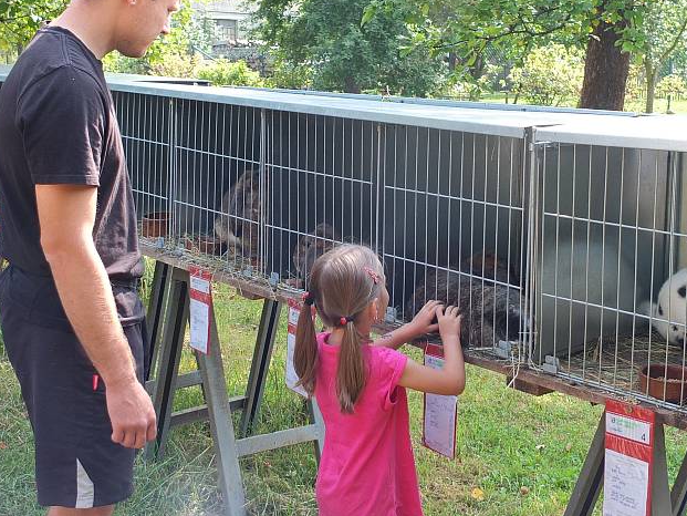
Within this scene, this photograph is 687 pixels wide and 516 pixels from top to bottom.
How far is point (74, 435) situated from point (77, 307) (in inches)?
15.7

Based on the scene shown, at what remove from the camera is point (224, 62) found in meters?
24.4

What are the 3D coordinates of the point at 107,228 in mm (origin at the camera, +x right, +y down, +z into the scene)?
(-614, -77, 2440)

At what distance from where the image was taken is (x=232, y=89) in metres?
4.27

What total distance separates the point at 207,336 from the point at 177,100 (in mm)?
989

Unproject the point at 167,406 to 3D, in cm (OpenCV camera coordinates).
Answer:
(-87, 73, 464)

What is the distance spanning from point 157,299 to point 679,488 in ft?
8.75

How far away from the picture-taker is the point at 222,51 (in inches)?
1302

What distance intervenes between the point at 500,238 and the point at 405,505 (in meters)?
0.92

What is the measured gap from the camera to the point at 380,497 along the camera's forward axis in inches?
108

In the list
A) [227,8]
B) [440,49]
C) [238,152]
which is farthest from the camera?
[227,8]

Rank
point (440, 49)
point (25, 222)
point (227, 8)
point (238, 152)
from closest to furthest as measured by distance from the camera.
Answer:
1. point (25, 222)
2. point (238, 152)
3. point (440, 49)
4. point (227, 8)

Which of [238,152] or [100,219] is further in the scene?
[238,152]

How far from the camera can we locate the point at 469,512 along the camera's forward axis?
4.27 metres

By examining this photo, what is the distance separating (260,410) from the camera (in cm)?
504

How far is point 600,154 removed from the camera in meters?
2.68

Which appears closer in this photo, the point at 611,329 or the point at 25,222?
the point at 25,222

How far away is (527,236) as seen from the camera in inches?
98.9

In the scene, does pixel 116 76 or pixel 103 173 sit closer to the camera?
pixel 103 173

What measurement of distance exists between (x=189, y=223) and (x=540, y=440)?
232 cm

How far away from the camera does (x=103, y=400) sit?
2.45 m

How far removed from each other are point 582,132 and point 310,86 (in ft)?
68.0

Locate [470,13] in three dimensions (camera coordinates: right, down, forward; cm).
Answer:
(116, -222, 849)
